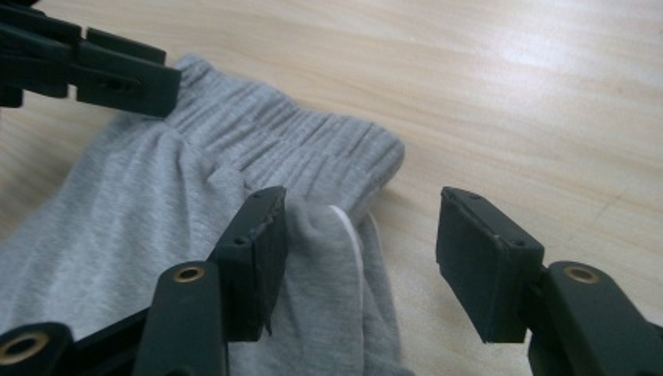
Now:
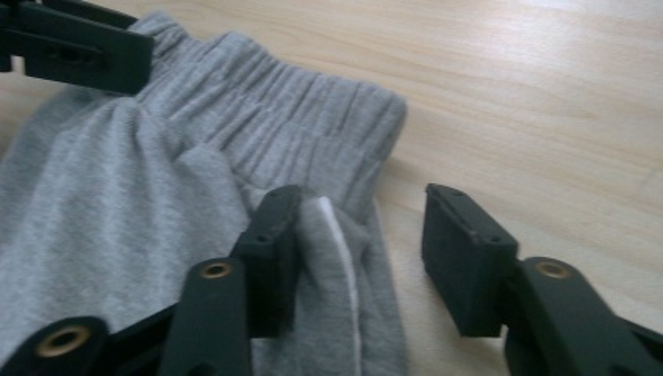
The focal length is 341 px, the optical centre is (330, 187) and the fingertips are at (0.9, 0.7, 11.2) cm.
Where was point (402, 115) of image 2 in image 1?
[403, 150]
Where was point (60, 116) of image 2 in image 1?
[107, 140]
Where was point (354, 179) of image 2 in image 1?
[361, 195]
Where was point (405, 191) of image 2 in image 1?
[403, 217]
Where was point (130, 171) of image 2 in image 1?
[175, 192]
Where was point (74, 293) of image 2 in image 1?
[133, 290]
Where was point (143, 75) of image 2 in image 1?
[172, 102]
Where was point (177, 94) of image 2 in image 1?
[214, 130]
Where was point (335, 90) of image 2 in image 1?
[348, 123]
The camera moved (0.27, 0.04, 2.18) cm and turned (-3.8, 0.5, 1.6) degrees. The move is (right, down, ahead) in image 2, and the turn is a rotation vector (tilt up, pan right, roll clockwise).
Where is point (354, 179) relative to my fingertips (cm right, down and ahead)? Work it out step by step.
In image 1: (361, 195)
Lens distortion: small
Corrected for the turn = (361, 195) rotated by (3.8, -0.5, -1.6) degrees = (358, 172)
Disparity in y = 172 - 179 = -7 px, too small to triangulate
Depth by eye ≈ 10.0 cm
Right of the camera = (x - centre x) × depth / focal length = (354 - 330) × 10.0 / 341 = 0.7 cm
Down from the camera = (y - centre y) × depth / focal length = (179 - 187) × 10.0 / 341 = -0.2 cm
From the fingertips = (right, down, depth) - fingertips = (0.7, -0.2, 10.0) - (0.9, 0.7, 11.2) = (-0.2, -0.9, -1.2) cm
Between the fingers? maybe
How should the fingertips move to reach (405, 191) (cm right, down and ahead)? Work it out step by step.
In image 1: (403, 217)
Lens distortion: small
Corrected for the turn = (403, 217) rotated by (3.8, -0.5, -1.6) degrees = (400, 192)
Disparity in x = 400 - 405 = -5 px, too small to triangulate
Depth by eye ≈ 12.5 cm
Right of the camera = (x - centre x) × depth / focal length = (405 - 330) × 12.5 / 341 = 2.7 cm
Down from the camera = (y - centre y) × depth / focal length = (191 - 187) × 12.5 / 341 = 0.1 cm
From the fingertips = (right, down, depth) - fingertips = (2.7, 0.1, 12.5) - (0.9, 0.7, 11.2) = (1.8, -0.6, 1.3) cm
Between the fingers? maybe
